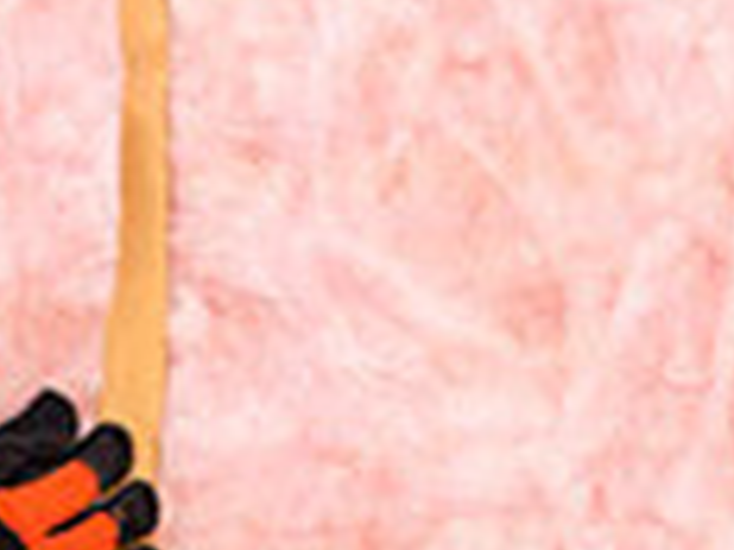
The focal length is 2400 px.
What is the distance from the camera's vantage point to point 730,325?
2.01 meters

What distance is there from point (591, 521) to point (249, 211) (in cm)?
37

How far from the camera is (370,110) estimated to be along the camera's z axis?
1928mm

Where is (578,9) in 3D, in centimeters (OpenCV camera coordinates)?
(16, -21, 197)

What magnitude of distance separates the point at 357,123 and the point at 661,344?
0.31 m

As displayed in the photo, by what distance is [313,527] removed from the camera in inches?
75.4

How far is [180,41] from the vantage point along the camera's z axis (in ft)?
6.19

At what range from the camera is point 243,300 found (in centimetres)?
190

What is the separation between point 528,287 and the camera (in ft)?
6.43

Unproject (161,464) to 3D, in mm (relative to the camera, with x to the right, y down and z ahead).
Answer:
(-162, 149, 1879)

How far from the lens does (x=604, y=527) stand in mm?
1980

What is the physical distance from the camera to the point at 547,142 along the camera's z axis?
1964 millimetres

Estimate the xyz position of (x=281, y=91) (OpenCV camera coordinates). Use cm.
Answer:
(-7, -14, 191)

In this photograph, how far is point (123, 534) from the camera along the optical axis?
5.86 feet
